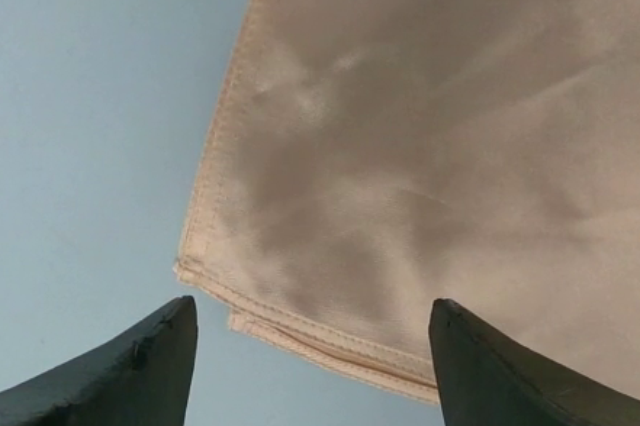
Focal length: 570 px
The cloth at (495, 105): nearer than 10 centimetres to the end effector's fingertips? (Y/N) Y
